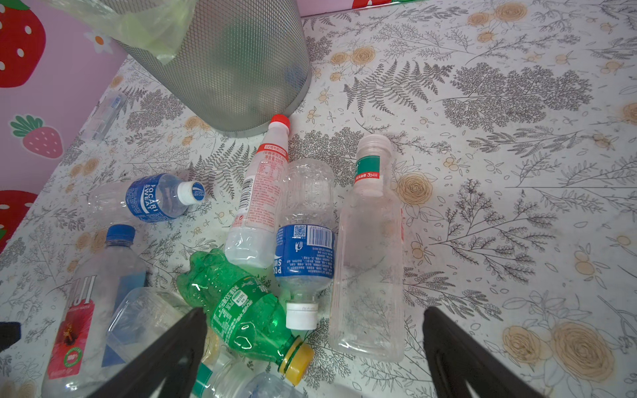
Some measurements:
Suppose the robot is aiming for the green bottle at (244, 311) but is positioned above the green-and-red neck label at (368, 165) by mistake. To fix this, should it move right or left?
Left.
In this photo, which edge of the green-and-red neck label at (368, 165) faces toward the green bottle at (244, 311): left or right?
Left.
